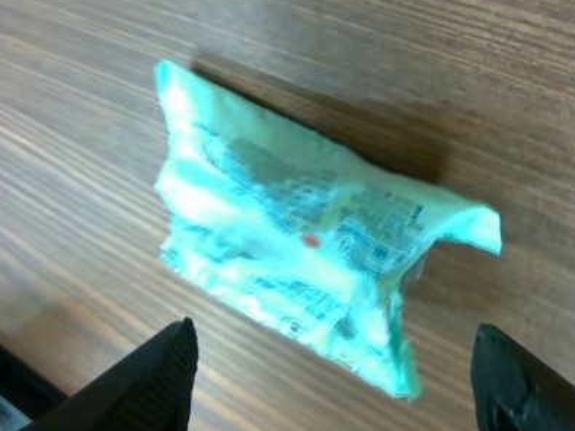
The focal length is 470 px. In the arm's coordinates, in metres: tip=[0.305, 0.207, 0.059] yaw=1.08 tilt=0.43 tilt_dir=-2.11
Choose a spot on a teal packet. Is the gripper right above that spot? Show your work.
Teal packet: at (303, 229)
Spot straight below the gripper: (384, 264)
Error right in the picture ≈ -0.026 m
Error up in the picture ≈ 0.002 m
Picture right, in the arm's axes = (cos(yaw), sin(yaw)) = (cos(1.08), sin(1.08)) = (0.471, 0.882)
Picture up, in the arm's axes = (-sin(yaw), cos(yaw)) = (-0.882, 0.471)
Move = error right × picture right + error up × picture up = -0.026 × (0.471, 0.882) + 0.002 × (-0.882, 0.471) = (-0.014, -0.022) m
New position = tip + move = (0.305, 0.207) + (-0.014, -0.022) = (0.291, 0.185) m
Length of the move = √((-0.014)² + (-0.022)²) = 0.026 m
Lined up (within 0.02 m)? 0.026 ≥ 0.02, so no
